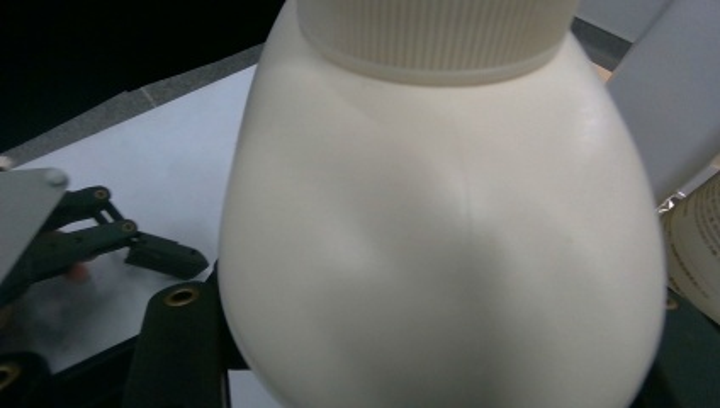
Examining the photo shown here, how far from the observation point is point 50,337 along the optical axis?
0.208m

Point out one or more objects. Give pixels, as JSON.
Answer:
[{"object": "rounded cream bottle", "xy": [442, 238]}]

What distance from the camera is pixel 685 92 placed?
117 millimetres

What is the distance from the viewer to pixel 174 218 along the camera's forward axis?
10.04 inches

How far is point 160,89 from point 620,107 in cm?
139.1

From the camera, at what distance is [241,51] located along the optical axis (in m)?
1.255

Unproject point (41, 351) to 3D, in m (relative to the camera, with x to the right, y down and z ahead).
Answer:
(-0.177, 0.082, 0.204)

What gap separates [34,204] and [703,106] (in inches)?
8.70

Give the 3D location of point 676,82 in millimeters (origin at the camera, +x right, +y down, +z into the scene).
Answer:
(102, -39, 117)

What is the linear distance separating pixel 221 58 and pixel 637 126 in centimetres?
129.5

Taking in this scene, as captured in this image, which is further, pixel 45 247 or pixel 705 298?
pixel 45 247

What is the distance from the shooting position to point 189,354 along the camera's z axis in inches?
2.53

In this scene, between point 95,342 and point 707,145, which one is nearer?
point 707,145

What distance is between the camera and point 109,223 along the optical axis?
0.628 ft

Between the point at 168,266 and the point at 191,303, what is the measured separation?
0.494 feet

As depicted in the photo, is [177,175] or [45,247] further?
[177,175]

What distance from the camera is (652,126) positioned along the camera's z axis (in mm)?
130

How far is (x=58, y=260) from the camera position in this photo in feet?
0.561
